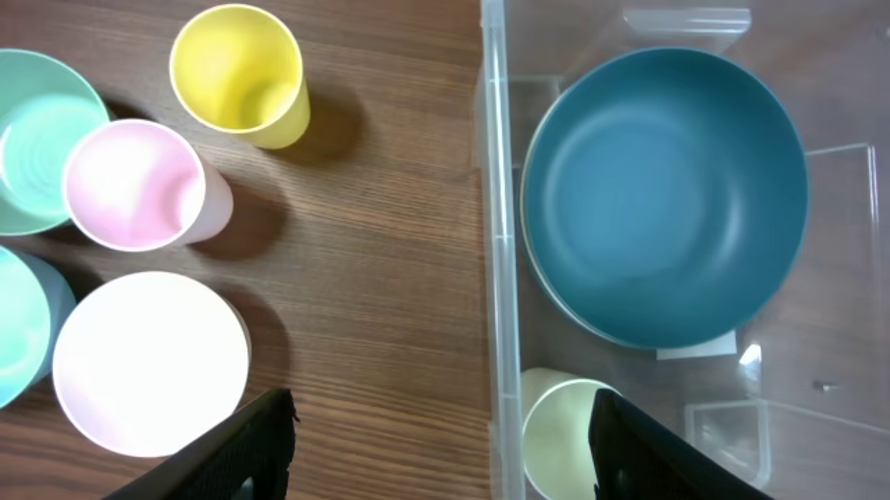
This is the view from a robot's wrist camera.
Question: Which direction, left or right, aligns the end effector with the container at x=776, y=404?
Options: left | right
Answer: right

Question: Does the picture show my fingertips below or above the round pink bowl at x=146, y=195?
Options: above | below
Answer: below

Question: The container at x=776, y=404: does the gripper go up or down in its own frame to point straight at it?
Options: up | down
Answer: down

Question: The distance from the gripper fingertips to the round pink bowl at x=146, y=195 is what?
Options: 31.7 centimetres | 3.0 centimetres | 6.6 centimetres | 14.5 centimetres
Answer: 31.7 centimetres

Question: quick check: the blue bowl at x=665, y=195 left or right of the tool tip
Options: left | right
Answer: right

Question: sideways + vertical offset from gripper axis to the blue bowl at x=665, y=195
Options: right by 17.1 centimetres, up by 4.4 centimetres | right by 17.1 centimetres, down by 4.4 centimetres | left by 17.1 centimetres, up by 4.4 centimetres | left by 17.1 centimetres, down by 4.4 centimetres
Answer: right by 17.1 centimetres, down by 4.4 centimetres

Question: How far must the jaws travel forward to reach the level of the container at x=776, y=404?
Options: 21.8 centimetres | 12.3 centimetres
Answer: 21.8 centimetres

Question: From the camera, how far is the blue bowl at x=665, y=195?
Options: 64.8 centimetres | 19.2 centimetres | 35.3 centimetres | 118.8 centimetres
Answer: 35.3 centimetres

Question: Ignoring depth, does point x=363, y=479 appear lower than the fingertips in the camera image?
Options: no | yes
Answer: yes

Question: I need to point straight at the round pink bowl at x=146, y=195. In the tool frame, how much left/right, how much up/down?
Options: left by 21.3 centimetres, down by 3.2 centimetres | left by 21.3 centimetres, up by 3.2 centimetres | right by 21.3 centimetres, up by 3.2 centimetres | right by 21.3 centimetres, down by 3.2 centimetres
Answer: left by 21.3 centimetres, down by 3.2 centimetres

